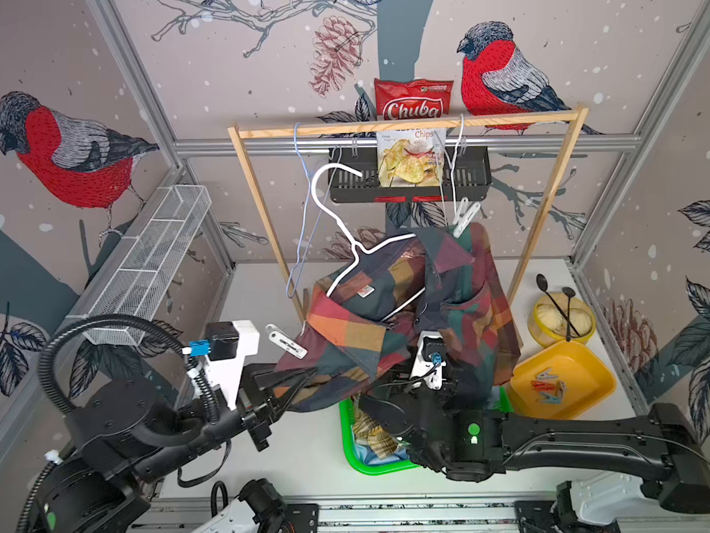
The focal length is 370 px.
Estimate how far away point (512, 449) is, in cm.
46.2
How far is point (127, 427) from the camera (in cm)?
30.9
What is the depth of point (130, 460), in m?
0.341
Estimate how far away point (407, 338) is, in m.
0.547
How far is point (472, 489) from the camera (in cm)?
79.2
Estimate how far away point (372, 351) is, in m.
0.456
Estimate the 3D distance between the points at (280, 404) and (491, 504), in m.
0.581
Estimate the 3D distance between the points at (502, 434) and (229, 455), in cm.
34.4
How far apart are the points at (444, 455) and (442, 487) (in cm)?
35.9
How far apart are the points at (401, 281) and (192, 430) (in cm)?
30.6
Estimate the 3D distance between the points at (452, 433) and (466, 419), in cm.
3.4
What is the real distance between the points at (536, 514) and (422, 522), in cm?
23.6
